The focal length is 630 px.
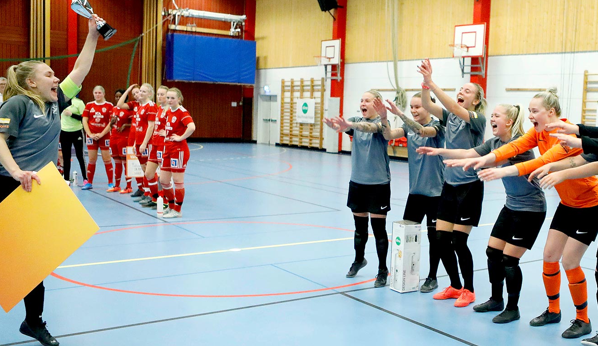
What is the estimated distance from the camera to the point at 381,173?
226 inches

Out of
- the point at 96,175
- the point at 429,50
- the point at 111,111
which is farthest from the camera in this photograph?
the point at 429,50

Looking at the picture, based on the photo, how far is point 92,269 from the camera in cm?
596

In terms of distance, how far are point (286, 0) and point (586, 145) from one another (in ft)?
77.3

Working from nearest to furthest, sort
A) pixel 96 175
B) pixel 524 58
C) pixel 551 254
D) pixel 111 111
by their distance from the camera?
pixel 551 254 < pixel 111 111 < pixel 96 175 < pixel 524 58

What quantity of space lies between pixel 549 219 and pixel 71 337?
7.47 m

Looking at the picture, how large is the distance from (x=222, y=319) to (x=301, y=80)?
20.8m

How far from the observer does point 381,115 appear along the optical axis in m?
5.50

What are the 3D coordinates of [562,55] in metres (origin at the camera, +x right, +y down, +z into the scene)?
(6.62, -2.95, 15.55)

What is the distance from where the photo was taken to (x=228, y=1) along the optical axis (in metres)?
27.5

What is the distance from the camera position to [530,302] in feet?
17.2

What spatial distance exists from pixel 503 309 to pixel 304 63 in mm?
20732

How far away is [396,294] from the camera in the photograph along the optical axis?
5.37 m

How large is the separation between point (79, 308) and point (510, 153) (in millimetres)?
3360

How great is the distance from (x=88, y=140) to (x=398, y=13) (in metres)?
12.4

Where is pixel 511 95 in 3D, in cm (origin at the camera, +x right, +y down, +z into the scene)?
(582, -214, 1705)

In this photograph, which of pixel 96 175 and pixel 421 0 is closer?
pixel 96 175

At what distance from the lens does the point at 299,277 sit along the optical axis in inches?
229

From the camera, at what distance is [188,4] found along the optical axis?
26.5 metres

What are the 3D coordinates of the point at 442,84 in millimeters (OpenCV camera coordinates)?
(4390, -2715, 19142)

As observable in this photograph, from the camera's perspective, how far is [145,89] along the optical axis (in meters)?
10.1

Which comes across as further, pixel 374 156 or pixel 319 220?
pixel 319 220
